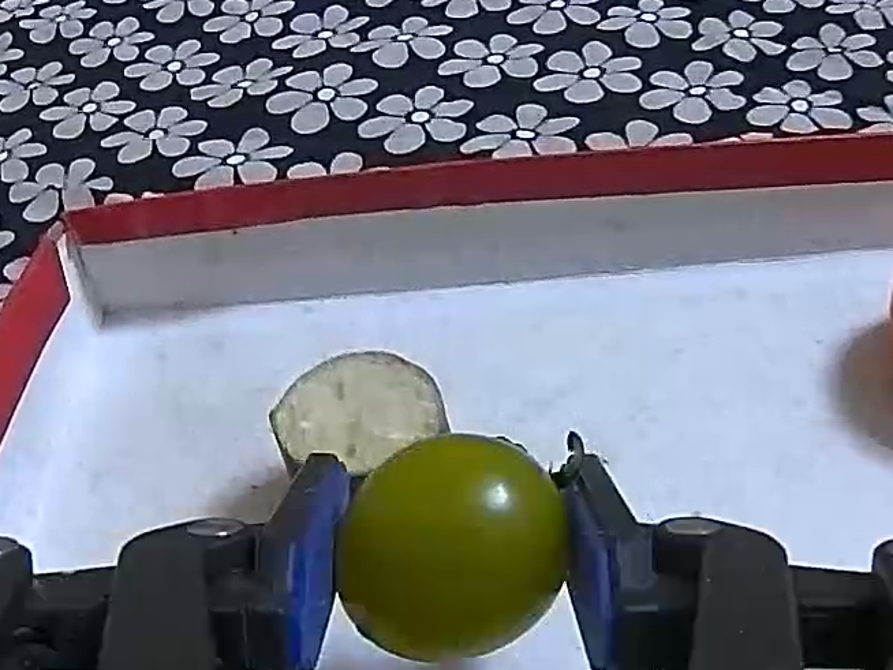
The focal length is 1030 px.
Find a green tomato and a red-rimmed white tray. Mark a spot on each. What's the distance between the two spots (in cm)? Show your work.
Green tomato: at (449, 554), depth ≈ 12.9 cm
Red-rimmed white tray: at (684, 307), depth ≈ 25.0 cm
Gap across the image ≈ 6.3 cm
Depth gap = 25.0 - 12.9 = 12.1 cm
Total distance = √(gap across the image² + depth gap²) = √(6.3² + 12.1²) = 13.6 cm
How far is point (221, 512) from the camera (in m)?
0.217
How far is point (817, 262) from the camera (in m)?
0.257
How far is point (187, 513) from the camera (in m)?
0.217
